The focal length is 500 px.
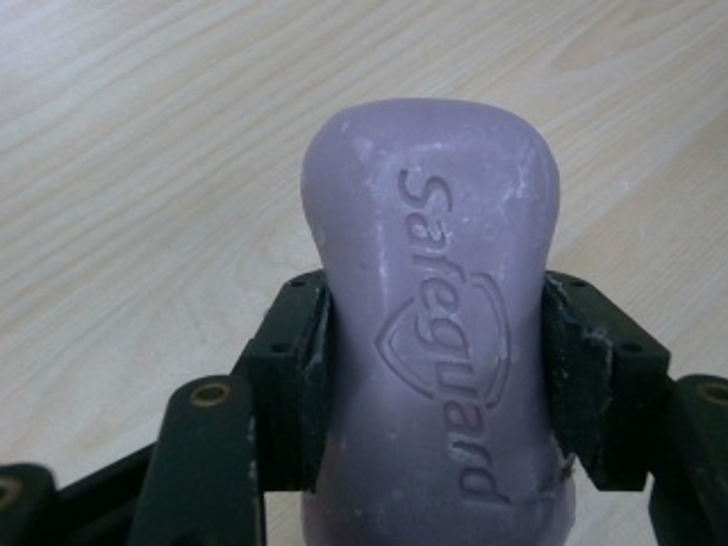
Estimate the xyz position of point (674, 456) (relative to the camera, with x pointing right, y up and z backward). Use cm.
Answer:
(4.1, -2.4, -6.2)

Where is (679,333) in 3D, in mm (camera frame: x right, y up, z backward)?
(129, -25, -193)

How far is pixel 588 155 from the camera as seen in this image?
0.699 ft

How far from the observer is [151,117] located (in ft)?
0.68

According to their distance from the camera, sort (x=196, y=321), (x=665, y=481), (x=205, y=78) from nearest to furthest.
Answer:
(x=665, y=481)
(x=196, y=321)
(x=205, y=78)

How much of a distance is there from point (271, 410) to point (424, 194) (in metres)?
0.04

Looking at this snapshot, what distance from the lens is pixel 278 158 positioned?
0.20 m

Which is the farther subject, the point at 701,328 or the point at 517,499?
the point at 701,328

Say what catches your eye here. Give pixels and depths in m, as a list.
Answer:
- purple soap bar (435, 296): 0.078 m

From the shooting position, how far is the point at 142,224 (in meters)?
0.19

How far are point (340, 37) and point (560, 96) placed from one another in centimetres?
10.4

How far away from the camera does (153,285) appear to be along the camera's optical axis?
18.8 centimetres

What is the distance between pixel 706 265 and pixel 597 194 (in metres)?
0.06

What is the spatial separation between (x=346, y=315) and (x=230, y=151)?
0.469ft

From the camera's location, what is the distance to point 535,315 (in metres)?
0.08

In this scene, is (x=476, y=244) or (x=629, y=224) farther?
(x=629, y=224)

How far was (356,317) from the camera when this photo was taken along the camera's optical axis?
81 millimetres

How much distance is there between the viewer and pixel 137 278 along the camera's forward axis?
0.19m
